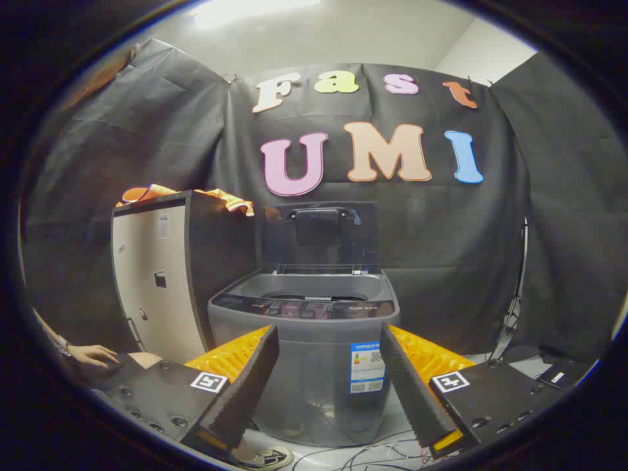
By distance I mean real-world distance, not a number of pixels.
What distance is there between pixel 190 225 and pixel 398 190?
0.71 m

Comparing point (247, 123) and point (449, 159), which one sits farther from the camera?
point (247, 123)

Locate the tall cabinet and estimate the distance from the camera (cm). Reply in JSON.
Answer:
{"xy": [157, 275], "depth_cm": 39.6}

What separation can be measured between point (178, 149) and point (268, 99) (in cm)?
54.0

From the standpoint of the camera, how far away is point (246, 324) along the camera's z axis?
34.3cm

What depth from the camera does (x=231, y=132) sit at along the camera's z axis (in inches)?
35.23

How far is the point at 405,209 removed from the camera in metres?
0.76

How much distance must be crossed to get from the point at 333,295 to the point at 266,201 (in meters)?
0.54

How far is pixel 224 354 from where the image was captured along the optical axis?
0.10m

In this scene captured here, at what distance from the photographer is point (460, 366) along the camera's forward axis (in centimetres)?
6.8

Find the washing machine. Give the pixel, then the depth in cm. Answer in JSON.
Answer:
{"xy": [311, 341], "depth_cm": 31.3}

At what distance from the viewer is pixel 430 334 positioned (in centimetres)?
72.6

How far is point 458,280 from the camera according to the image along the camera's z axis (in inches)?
27.68

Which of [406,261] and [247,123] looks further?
[247,123]

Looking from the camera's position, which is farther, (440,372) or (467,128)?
(467,128)

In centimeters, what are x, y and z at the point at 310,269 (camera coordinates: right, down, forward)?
(-1.2, 12.0, 66.1)

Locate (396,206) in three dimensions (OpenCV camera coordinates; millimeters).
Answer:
(312, -130, 767)

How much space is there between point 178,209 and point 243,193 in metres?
0.56

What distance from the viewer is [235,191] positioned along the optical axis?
92.4cm
